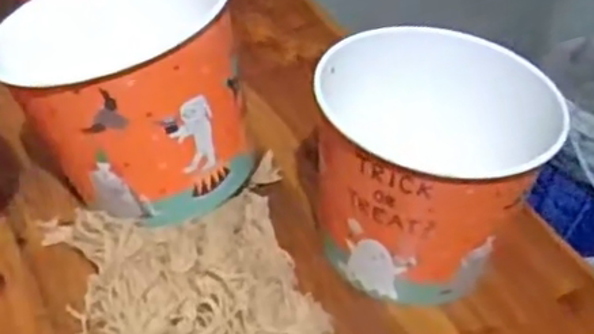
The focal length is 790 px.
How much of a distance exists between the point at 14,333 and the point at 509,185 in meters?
0.321

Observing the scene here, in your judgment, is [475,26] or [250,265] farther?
[475,26]

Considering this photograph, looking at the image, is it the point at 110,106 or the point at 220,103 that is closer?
the point at 110,106

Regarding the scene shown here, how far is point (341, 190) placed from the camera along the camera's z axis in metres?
0.521

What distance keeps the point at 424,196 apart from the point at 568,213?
1.059 meters

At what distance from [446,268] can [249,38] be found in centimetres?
36.6

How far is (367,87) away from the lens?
0.547 metres

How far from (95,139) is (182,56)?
7.7 centimetres

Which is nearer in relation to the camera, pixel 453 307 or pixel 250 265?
pixel 250 265

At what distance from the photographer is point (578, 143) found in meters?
1.372

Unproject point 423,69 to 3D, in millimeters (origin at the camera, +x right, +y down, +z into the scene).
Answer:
(88, -67, 551)

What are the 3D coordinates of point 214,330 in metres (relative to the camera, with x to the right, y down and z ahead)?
(-0.045, 0.090, 0.437)

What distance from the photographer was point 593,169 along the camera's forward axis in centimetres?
137.7

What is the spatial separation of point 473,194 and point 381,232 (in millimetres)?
67

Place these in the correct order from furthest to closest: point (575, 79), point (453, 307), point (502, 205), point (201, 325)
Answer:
1. point (575, 79)
2. point (453, 307)
3. point (502, 205)
4. point (201, 325)

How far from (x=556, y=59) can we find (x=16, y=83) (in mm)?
1136

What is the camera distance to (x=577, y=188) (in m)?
1.411

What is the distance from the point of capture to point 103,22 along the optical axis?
0.528 meters

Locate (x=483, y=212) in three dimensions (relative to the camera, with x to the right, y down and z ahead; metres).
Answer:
(0.115, 0.028, 0.493)

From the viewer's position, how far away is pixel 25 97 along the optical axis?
0.501m

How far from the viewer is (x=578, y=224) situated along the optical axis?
1.458m

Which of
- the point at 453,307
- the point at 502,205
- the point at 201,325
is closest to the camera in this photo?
the point at 201,325

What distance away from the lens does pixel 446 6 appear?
1.537 meters
